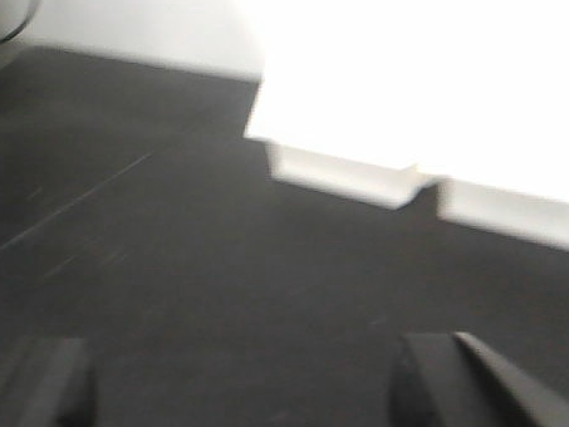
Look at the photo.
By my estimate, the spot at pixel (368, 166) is fifty-two centimetres from the camera.
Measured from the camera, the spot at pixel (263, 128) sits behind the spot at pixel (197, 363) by fifteen centimetres.
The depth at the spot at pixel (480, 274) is forty-six centimetres.
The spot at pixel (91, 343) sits forty-two centimetres from the camera.
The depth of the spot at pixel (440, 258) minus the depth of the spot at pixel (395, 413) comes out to thirty-seven centimetres.
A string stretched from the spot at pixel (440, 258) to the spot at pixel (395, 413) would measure thirty-eight centimetres.
